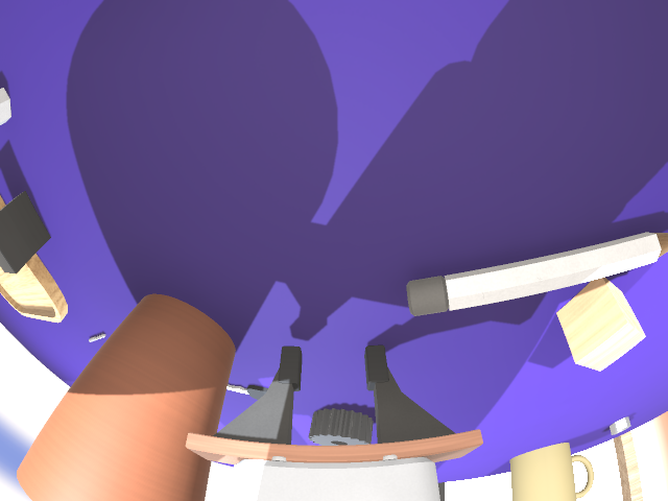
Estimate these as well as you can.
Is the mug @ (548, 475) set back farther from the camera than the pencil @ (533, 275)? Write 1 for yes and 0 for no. 1
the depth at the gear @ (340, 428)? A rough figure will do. 16 cm
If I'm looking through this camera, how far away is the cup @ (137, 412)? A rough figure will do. 7 cm
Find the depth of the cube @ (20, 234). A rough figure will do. 9 cm
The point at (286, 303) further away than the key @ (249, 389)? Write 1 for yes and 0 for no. 0
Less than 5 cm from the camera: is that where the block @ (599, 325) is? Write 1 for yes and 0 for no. 0
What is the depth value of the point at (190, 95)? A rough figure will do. 6 cm
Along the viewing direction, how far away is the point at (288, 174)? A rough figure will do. 7 cm
